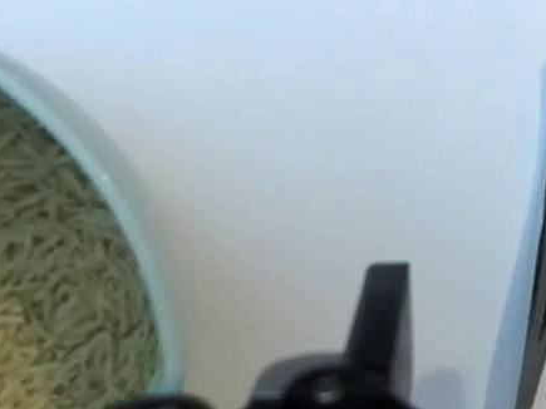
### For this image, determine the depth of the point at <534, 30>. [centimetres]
23.7 centimeters

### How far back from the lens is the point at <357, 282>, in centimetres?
25.4 centimeters

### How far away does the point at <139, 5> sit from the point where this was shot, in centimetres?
25.2 centimeters

